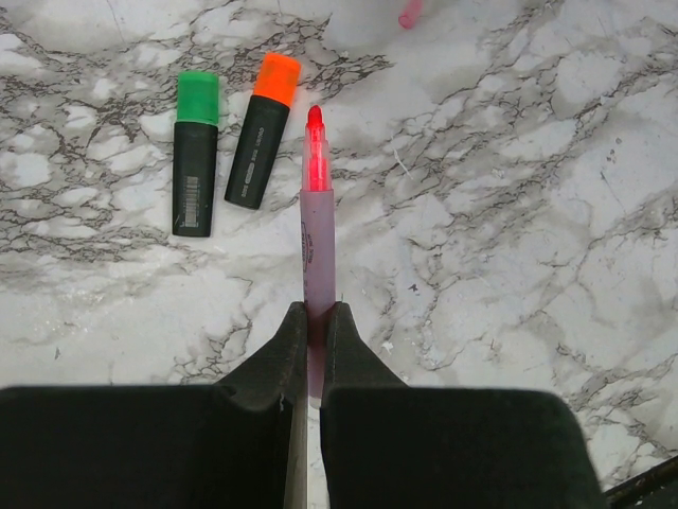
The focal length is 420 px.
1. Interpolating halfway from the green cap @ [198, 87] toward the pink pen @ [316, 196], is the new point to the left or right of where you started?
right
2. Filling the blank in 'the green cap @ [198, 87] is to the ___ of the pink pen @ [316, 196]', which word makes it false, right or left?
right
